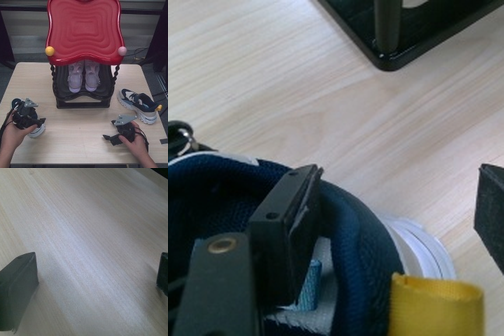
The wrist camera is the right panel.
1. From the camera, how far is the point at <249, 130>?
20.8 centimetres
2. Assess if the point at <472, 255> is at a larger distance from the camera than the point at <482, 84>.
no
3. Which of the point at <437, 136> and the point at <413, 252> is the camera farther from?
the point at <437, 136>
